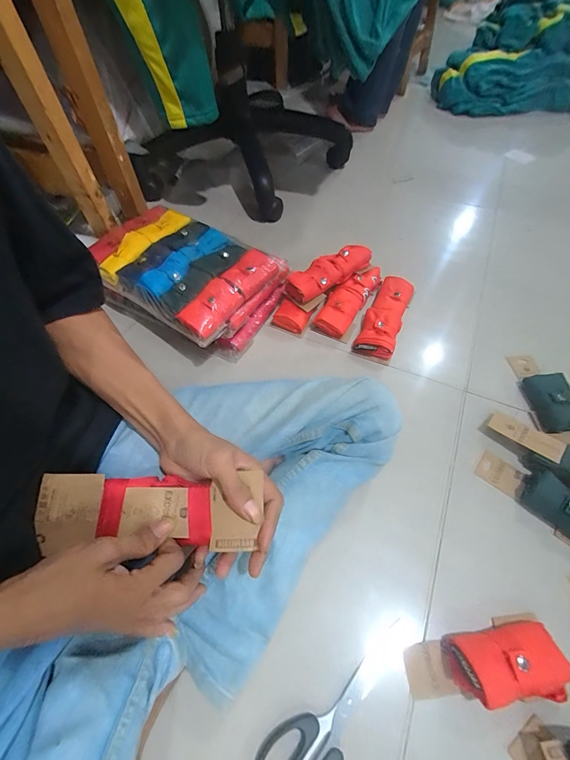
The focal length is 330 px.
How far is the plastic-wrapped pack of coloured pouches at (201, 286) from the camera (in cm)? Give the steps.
Opposite edges: (112, 229), (253, 311)
Physical size ≈ 30.8 cm
Apparent size = √((253 - 112)² + (311 - 229)²) = 163 px
Depth = focal length · physical size / apparent size = 330 · 30.8 / 163 = 62.4 cm
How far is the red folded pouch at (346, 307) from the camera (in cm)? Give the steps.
Opposite edges: (374, 266), (326, 336)
Physical size ≈ 16.4 cm
Apparent size = √((374 - 326)² + (336 - 266)²) = 85 px
Depth = focal length · physical size / apparent size = 330 · 16.4 / 85 = 63.7 cm
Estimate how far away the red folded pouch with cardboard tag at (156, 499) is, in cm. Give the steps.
Opposite edges: (34, 515), (263, 509)
Physical size ≈ 21.4 cm
Apparent size = √((263 - 34)² + (515 - 509)²) = 229 px
Depth = focal length · physical size / apparent size = 330 · 21.4 / 229 = 30.8 cm
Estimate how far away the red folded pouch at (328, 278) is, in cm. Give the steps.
Opposite edges: (285, 295), (368, 248)
Physical size ≈ 18.1 cm
Apparent size = √((368 - 285)² + (295 - 248)²) = 95 px
Depth = focal length · physical size / apparent size = 330 · 18.1 / 95 = 62.9 cm
